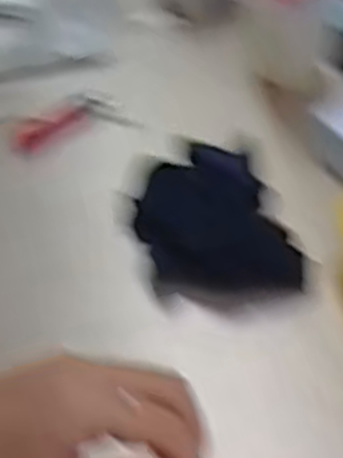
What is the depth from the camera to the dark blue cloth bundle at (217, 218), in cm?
64.5
